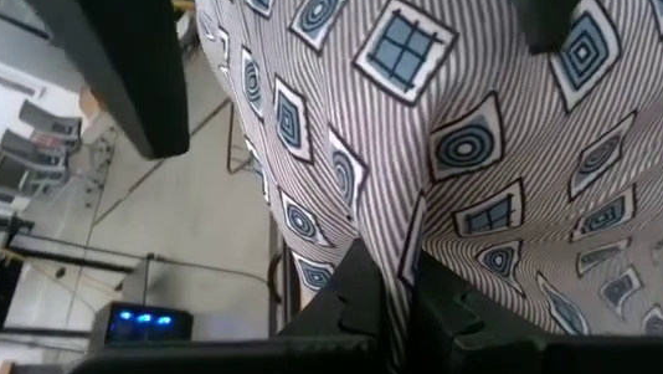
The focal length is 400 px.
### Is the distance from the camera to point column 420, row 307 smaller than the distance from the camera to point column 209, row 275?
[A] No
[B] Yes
B

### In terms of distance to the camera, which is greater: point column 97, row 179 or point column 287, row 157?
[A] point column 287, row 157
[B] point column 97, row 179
B

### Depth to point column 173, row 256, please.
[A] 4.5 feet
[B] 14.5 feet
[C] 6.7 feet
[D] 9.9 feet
D

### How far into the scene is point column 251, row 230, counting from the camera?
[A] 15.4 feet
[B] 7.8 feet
B

